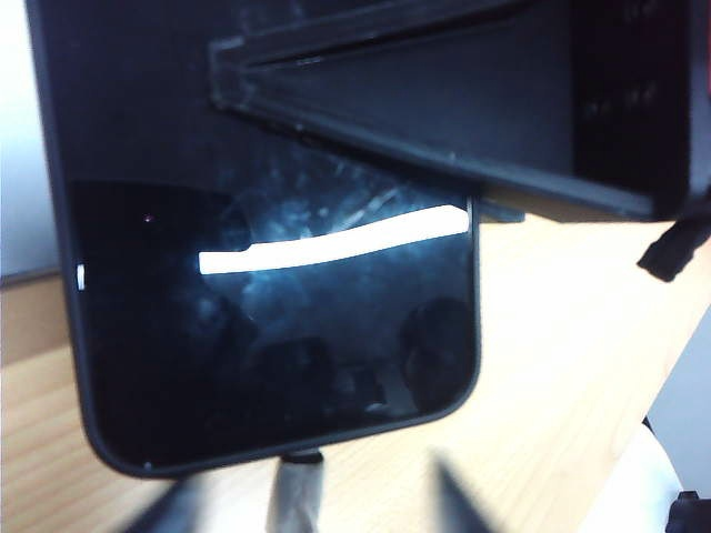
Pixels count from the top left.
What's the z-distance of pixel (53, 273) from the camera? Reply in plain English. Pixel (53, 273) appears at a camera distance of 0.131 m.
What's the z-distance of pixel (549, 227) from the camera? Reply in plain English. Pixel (549, 227) appears at a camera distance of 0.369 m.
What's the z-distance of pixel (157, 22) from the camera? Reply in plain English. Pixel (157, 22) appears at a camera distance of 0.083 m.
What's the z-distance of pixel (572, 500) from the camera? Reply in plain English. Pixel (572, 500) appears at a camera distance of 0.282 m.
What's the z-distance of pixel (683, 122) from the camera? Reply in plain English. Pixel (683, 122) appears at a camera distance of 0.086 m.
